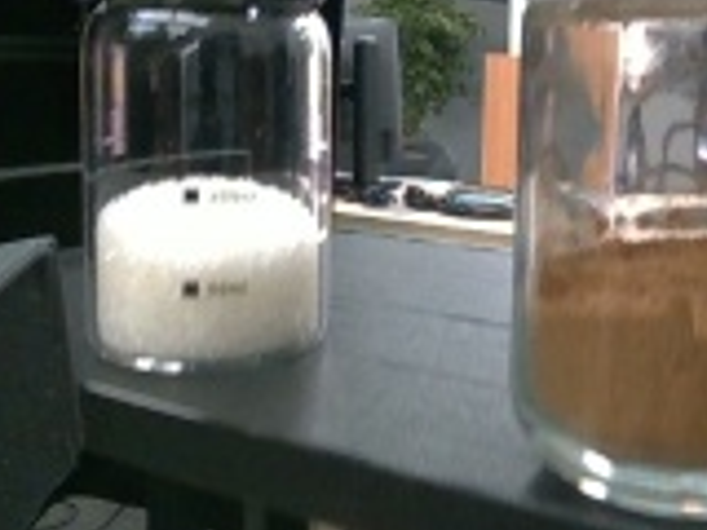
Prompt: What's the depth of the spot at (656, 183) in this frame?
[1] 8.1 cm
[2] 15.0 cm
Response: [2] 15.0 cm

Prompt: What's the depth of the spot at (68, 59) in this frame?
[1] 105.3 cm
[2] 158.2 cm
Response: [2] 158.2 cm

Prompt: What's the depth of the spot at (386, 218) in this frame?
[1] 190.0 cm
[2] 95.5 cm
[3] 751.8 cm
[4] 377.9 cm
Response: [1] 190.0 cm

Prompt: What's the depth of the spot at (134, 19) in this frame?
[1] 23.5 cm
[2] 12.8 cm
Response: [1] 23.5 cm

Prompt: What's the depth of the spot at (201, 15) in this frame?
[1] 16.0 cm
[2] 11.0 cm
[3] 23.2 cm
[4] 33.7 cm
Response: [3] 23.2 cm

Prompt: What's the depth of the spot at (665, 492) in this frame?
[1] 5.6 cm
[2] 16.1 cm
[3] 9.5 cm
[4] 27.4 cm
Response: [2] 16.1 cm

